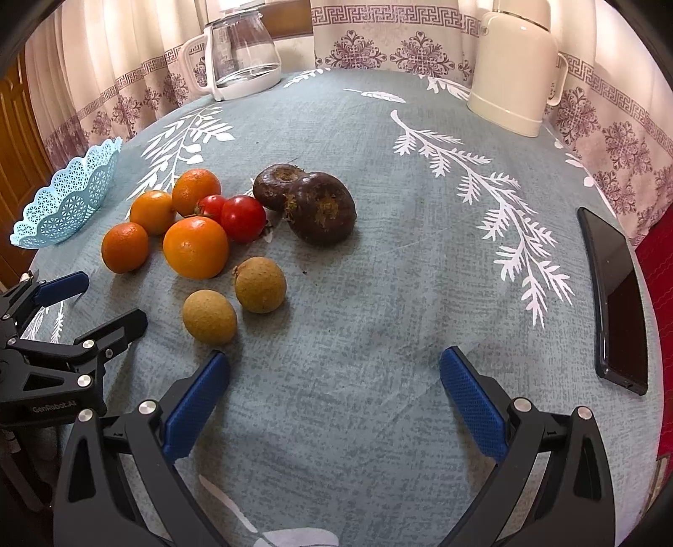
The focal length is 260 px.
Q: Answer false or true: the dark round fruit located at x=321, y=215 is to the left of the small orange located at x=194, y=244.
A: false
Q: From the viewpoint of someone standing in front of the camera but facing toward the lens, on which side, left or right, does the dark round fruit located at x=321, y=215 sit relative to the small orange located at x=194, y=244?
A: left
